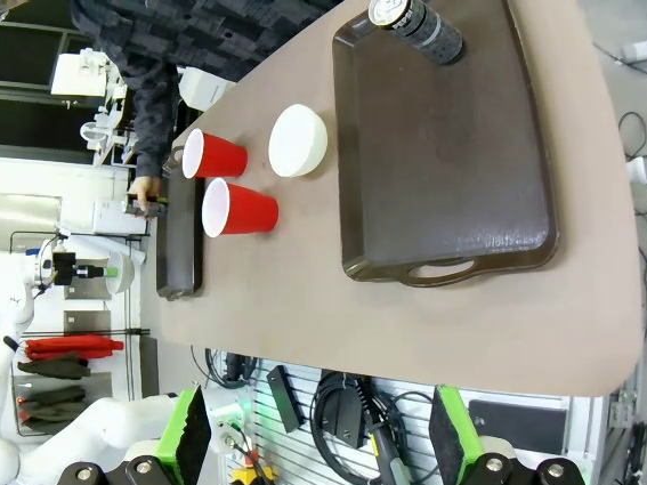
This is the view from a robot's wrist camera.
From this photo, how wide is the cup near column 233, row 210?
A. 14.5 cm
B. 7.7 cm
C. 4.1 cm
B
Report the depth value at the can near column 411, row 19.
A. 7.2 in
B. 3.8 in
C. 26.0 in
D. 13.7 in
D
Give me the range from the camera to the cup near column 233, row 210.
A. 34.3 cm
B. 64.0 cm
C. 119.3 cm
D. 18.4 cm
B
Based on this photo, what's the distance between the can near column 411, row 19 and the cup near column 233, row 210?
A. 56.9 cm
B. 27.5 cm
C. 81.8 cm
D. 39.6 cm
D
